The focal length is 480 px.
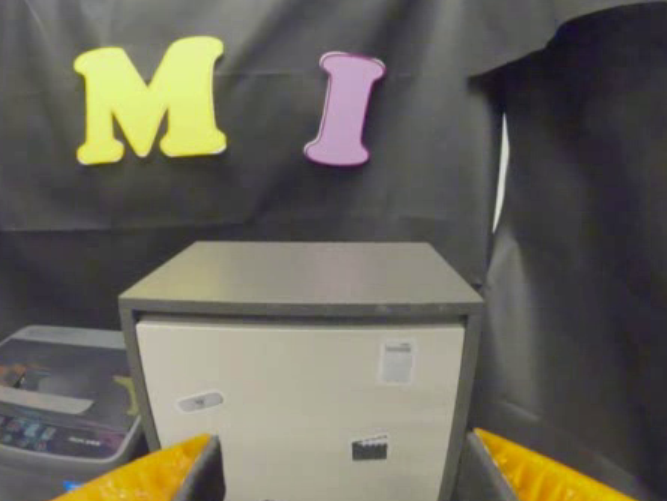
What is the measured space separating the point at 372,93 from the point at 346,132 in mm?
119

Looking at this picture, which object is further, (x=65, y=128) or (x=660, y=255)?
(x=65, y=128)

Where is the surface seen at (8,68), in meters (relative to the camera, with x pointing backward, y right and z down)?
(-0.922, -0.826, -0.524)

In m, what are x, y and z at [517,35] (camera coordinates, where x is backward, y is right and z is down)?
(-0.707, 0.312, -0.424)

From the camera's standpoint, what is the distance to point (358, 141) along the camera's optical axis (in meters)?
1.051

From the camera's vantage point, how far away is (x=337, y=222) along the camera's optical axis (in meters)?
1.105

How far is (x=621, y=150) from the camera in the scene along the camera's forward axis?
23.56 inches

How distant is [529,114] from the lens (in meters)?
0.843

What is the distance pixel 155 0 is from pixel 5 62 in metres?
0.434

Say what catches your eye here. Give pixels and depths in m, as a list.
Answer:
- small cabinet (311,429): 0.527 m
- washing machine (41,407): 0.622 m

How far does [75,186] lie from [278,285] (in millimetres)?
769

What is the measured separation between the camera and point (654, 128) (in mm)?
516

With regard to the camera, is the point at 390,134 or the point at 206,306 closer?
the point at 206,306

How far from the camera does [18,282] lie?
107.1 cm

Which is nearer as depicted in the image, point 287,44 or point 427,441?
point 427,441

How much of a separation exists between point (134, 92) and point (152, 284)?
67.8 cm

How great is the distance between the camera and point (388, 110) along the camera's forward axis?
1036mm

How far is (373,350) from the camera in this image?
1.633ft
